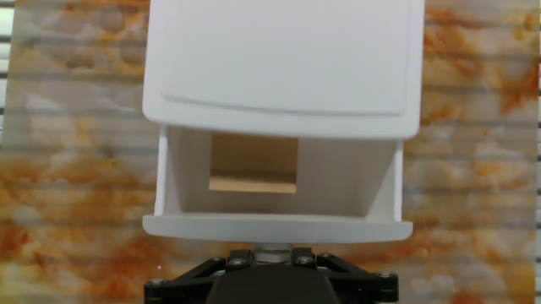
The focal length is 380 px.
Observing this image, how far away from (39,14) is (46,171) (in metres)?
0.172

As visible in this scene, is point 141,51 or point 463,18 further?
point 463,18

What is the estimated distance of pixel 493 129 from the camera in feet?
1.472

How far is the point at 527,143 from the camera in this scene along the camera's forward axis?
451 mm

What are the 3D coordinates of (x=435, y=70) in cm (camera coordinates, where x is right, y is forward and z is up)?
(18.9, 44.8, 10.2)

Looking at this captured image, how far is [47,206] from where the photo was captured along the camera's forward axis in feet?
1.346

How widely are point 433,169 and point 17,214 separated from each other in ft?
1.511

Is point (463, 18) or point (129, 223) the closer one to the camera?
point (129, 223)

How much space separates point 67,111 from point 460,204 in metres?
0.452

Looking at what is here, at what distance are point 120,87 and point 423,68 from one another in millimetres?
346

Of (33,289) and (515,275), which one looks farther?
(515,275)

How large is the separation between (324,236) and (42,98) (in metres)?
0.348

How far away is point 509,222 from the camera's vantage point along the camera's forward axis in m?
0.444

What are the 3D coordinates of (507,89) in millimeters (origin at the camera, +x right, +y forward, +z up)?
(276, 452, 80)

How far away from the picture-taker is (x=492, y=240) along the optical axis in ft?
1.450

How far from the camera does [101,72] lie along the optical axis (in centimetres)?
42.1

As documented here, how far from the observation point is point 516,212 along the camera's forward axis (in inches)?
17.55

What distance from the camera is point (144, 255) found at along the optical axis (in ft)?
1.359

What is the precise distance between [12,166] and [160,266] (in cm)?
19.1

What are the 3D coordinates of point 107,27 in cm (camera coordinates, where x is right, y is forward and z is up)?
(-18.4, 42.4, 14.4)

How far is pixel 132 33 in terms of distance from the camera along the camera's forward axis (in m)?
0.426
